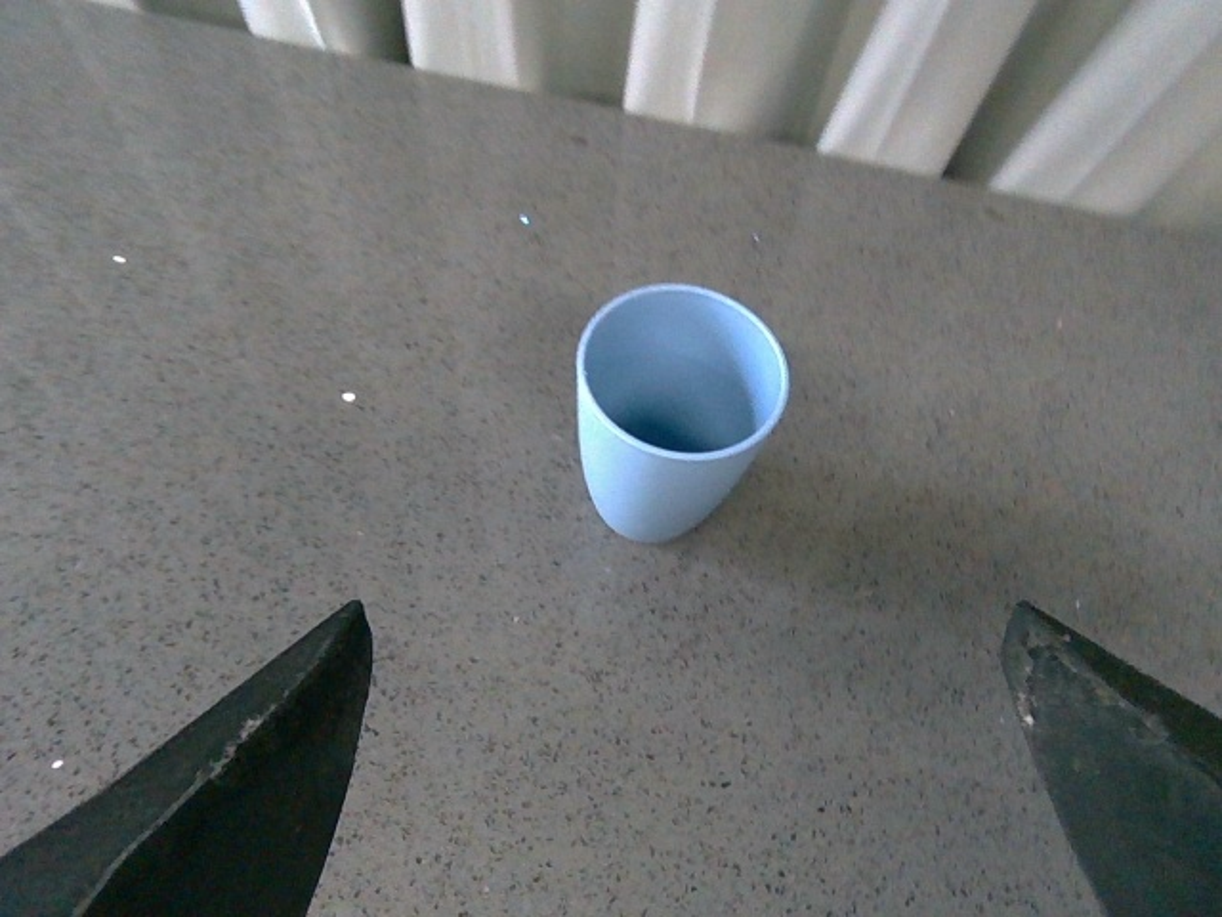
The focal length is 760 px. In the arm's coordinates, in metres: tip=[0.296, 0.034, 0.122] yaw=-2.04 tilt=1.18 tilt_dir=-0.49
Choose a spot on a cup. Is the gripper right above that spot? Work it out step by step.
Cup: at (680, 371)
Spot straight below the gripper: (576, 892)
Offset right in the image: about 0.032 m
Offset up in the image: about 0.188 m
Image right, in the arm's axes = (cos(yaw), sin(yaw)) = (cos(-2.04), sin(-2.04)) = (-0.452, -0.892)
Image up, in the arm's axes = (-sin(yaw), cos(yaw)) = (0.892, -0.452)
Move = offset right * image right + offset up * image up = 0.032 * (-0.452, -0.892) + 0.188 * (0.892, -0.452) = (0.153, -0.114) m
Target = tip + move = (0.296, 0.034) + (0.153, -0.114) = (0.449, -0.080) m
Distance to move = sqrt(0.153^2 + (-0.114)^2) = 0.191 m
Lined up (within 0.02 m)? 0.191 >= 0.02, so no
